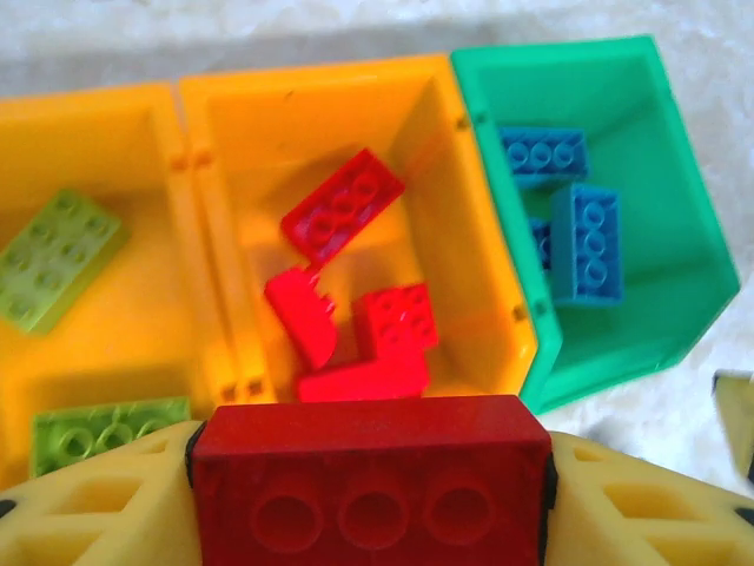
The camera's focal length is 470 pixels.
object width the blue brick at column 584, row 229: 3.6 cm.
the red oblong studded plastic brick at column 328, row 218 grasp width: 3.0 cm.
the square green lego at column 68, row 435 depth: 19.9 cm.
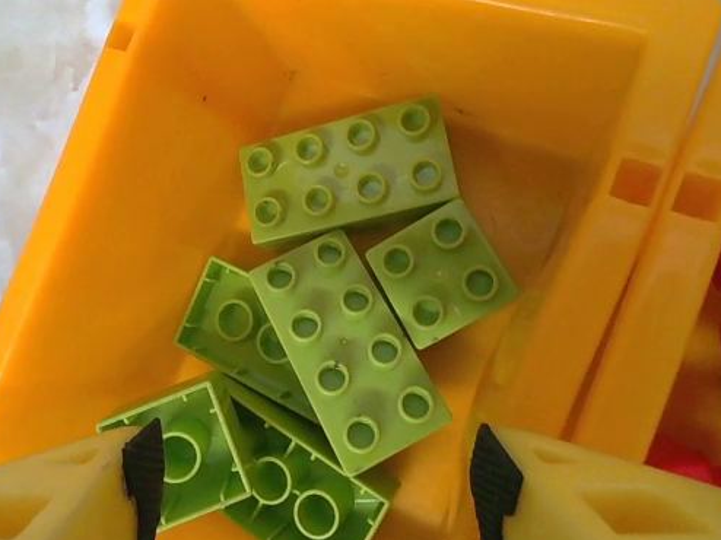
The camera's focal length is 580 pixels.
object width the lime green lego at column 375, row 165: 3.2 cm.
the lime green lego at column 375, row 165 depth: 16.8 cm.
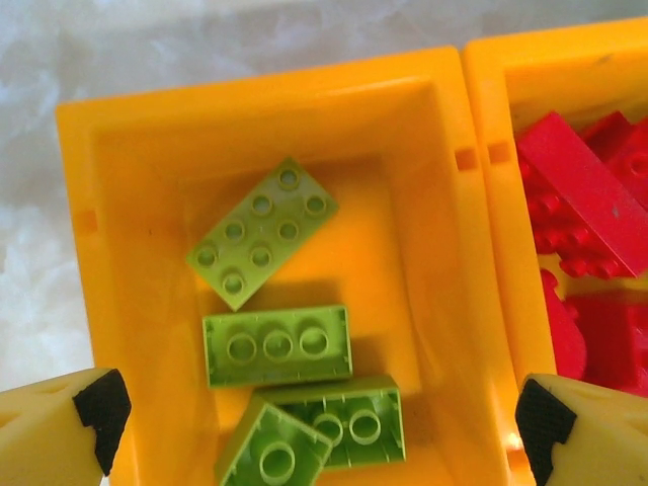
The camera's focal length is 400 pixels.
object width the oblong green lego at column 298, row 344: 3.1 cm.
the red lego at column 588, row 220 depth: 13.8 cm.
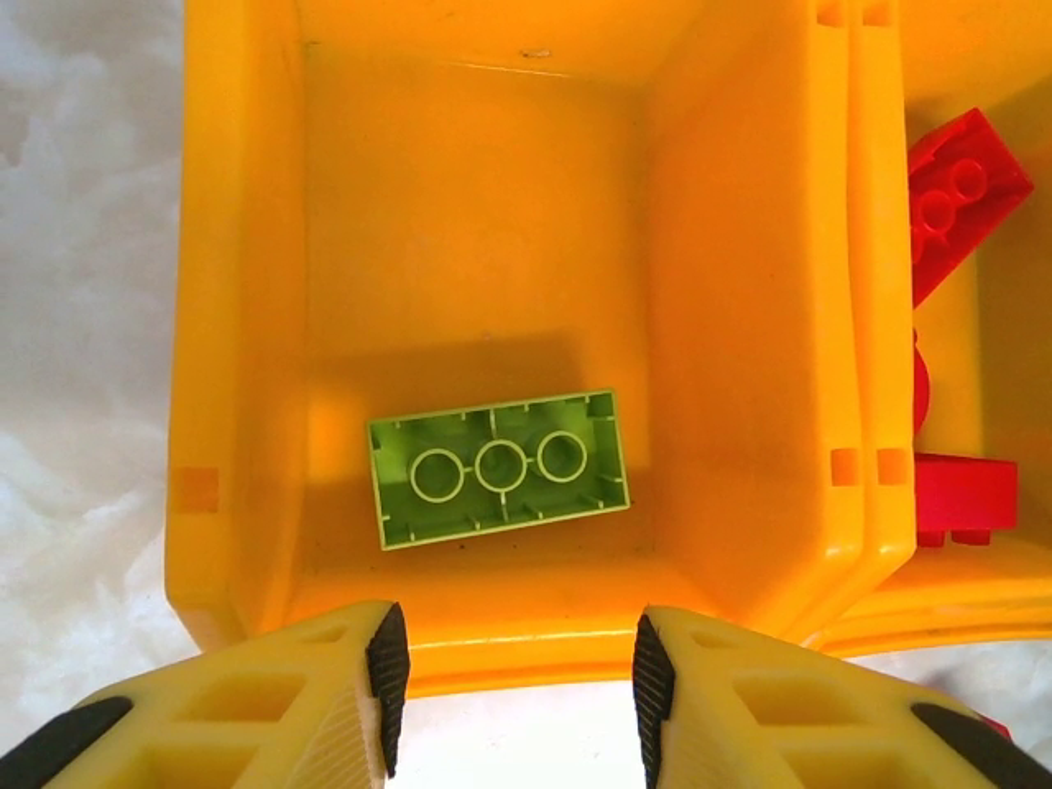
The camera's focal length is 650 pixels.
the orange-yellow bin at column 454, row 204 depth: 18.5 cm.
